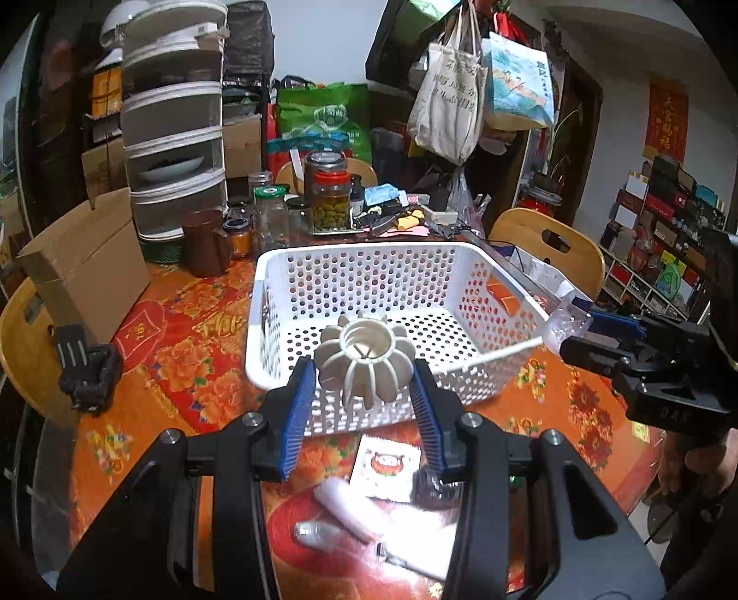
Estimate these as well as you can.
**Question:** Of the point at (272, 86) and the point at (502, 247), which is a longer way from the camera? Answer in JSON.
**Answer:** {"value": "point at (272, 86)"}

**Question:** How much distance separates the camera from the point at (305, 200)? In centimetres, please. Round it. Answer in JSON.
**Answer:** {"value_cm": 57}

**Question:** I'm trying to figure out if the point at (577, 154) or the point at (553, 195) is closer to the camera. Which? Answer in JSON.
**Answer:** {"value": "point at (553, 195)"}

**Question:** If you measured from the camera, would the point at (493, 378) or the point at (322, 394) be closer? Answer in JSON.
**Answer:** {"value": "point at (322, 394)"}

